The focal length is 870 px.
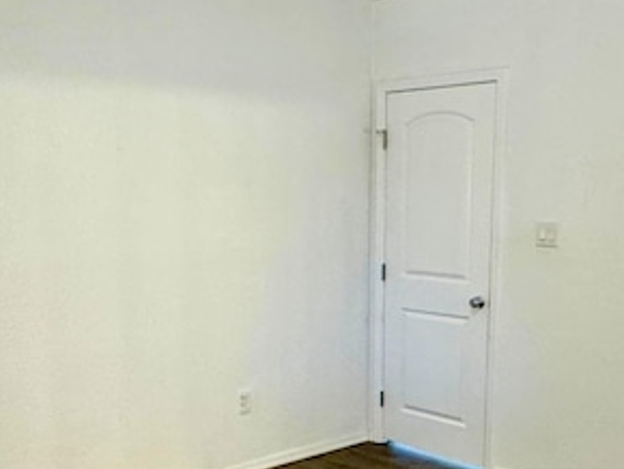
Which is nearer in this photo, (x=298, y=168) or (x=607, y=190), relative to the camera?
(x=607, y=190)

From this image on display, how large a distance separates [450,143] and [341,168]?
2.07 feet

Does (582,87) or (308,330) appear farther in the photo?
(308,330)

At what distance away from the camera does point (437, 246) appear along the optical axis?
14.9ft

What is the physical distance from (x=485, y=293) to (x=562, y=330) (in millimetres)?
468

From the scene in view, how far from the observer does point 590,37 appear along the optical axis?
3.85 metres

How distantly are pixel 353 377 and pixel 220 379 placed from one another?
89 cm

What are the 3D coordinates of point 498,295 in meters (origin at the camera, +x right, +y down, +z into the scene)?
(0.92, 0.30, 4.23)

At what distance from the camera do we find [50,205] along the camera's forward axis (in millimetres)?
3744

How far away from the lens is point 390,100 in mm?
4758

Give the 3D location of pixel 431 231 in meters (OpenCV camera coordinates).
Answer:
(0.63, -0.01, 4.56)

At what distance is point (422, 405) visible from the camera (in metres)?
4.65

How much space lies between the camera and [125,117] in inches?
156

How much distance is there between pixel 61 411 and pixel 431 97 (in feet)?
7.74

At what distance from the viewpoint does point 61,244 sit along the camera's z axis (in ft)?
12.4

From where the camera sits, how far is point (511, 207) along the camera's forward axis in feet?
13.7

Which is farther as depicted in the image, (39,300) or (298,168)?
(298,168)

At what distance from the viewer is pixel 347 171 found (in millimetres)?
4771

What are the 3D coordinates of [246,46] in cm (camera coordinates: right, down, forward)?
(-31, -89, 434)

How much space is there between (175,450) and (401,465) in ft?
3.93

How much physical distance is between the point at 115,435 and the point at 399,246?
1.80 metres
